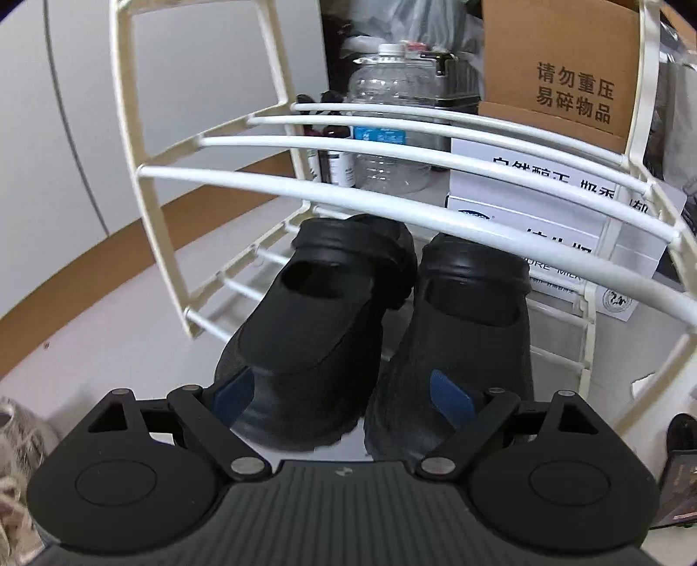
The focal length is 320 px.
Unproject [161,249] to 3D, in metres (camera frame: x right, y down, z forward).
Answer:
(-0.188, -0.049, 0.292)

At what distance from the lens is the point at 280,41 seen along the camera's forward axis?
30.0 cm

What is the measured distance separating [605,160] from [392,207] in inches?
10.40

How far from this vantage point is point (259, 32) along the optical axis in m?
0.397

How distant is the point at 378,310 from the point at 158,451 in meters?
0.194

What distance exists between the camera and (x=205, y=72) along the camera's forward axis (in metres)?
0.383

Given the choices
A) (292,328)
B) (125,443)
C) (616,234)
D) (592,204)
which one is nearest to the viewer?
(125,443)

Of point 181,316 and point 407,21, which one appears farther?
point 407,21

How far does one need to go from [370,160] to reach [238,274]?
13.14 inches

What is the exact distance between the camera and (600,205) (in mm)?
126

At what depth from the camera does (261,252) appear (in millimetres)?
415

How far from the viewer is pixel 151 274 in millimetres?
478

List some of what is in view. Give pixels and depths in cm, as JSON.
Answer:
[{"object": "white milk carton", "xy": [555, 219], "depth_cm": 29.9}, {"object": "brown cardboard box", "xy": [562, 65], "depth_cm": 30.1}]

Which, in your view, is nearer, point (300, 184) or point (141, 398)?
point (300, 184)

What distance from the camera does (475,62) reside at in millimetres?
523

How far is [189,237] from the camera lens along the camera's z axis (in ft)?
1.724

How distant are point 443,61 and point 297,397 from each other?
0.657m

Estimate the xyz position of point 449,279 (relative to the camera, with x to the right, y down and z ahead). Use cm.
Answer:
(6.9, -1.1, 20.6)
